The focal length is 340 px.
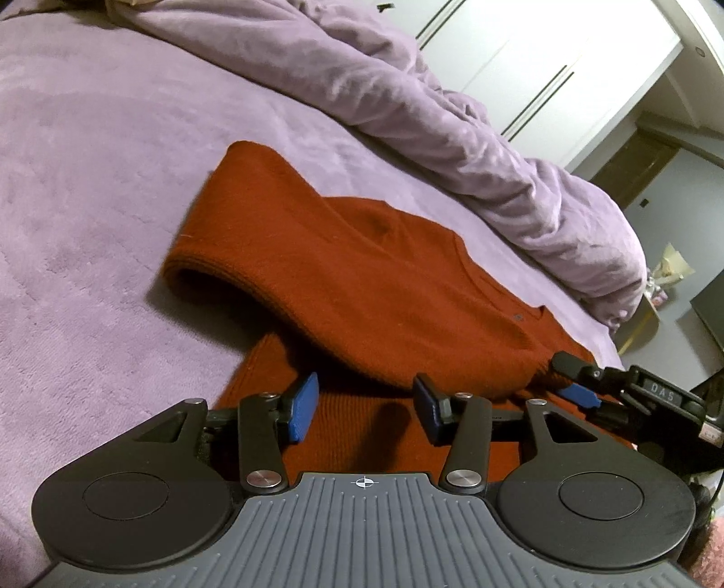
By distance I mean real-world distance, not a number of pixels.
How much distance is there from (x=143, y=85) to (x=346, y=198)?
260mm

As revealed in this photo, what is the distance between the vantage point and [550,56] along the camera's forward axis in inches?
57.64

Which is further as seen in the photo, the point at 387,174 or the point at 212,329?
the point at 387,174

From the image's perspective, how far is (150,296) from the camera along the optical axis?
13.5 cm

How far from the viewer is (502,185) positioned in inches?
21.74

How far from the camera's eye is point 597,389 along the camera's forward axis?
198mm

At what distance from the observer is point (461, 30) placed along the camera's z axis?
150.5 cm

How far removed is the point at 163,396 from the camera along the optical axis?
112 mm

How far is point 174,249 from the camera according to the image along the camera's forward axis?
13.5 centimetres

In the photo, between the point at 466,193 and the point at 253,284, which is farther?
the point at 466,193

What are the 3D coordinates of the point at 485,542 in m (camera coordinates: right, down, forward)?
(0.020, 0.040, 0.043)

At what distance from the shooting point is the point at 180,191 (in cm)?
19.1

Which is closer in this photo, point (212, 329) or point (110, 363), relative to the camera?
point (110, 363)

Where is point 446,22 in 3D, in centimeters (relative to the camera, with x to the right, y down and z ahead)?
(50.4, -167.3, 148.8)

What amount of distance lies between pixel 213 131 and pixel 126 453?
292 millimetres

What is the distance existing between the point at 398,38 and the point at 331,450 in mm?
795

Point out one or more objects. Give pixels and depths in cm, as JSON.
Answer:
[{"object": "purple bed", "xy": [91, 181], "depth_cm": 14.5}, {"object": "rust-red knit sweater", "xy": [362, 281], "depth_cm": 19.8}, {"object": "crumpled purple duvet", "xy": [430, 104], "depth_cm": 49.3}]

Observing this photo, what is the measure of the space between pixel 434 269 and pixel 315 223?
146 mm
